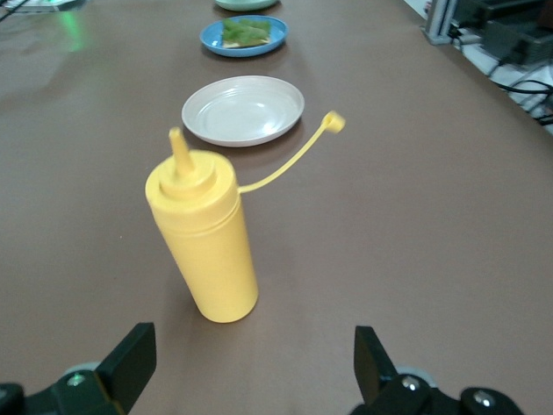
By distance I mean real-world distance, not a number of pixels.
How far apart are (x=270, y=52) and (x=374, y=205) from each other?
1.575 feet

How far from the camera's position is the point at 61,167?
1.679ft

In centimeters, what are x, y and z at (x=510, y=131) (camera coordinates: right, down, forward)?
(35.3, -11.5, 50.5)

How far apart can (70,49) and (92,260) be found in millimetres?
671

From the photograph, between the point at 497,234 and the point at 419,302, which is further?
the point at 497,234

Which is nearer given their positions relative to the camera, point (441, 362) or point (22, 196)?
point (441, 362)

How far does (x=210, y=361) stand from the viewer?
305 millimetres

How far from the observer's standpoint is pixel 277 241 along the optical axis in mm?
392

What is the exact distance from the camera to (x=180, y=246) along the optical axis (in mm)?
238

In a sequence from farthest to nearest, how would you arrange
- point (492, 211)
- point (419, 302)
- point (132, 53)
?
point (132, 53) → point (492, 211) → point (419, 302)

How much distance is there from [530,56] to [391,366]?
74.0 cm

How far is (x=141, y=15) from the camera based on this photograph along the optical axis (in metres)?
0.949

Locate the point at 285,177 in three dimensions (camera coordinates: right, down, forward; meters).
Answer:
(0.013, -0.041, 0.464)

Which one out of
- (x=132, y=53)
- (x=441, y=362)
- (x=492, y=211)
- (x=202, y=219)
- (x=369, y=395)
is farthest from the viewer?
(x=132, y=53)

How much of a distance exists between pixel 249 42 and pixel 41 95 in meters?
0.432

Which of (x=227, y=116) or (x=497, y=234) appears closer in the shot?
(x=497, y=234)

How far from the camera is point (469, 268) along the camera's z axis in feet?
1.155

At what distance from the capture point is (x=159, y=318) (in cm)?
33.7

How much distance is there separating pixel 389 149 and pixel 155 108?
1.339 ft

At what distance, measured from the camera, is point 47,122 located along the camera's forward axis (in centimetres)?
60.0

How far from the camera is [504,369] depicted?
284 mm

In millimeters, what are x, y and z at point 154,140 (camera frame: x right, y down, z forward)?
(-195, -106, 542)

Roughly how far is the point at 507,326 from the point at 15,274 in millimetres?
518
